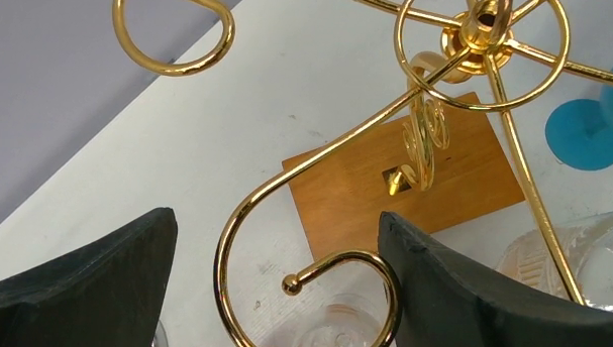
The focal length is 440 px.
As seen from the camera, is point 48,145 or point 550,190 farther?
point 48,145

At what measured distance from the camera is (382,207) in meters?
0.438

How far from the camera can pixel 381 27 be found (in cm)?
49.9

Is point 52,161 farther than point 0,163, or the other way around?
point 52,161

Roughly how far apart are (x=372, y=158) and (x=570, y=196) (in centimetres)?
19.7

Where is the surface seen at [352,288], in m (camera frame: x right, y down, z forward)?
(0.047, 0.117, 0.446)

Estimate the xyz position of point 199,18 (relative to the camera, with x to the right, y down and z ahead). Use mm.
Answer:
(-129, -187, 519)

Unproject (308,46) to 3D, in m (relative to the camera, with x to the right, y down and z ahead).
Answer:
(0.002, -0.147, 0.506)

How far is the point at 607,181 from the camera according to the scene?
436 millimetres

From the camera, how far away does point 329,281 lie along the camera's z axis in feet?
1.474

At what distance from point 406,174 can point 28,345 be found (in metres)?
0.393

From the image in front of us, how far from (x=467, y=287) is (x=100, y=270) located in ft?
0.242

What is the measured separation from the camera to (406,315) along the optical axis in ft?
0.371

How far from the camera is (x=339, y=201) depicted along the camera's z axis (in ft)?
1.459

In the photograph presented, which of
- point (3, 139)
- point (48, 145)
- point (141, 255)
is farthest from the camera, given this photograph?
point (48, 145)

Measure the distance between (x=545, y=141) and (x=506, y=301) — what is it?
1.426 ft

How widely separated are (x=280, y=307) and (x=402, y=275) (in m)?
0.357

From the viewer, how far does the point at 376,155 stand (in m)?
0.450

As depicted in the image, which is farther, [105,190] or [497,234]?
[105,190]

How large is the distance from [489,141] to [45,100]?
45.3 centimetres

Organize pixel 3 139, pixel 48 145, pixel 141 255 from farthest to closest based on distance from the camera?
pixel 48 145, pixel 3 139, pixel 141 255

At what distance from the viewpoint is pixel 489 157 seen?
1.430 ft

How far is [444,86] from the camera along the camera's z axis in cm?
47.6
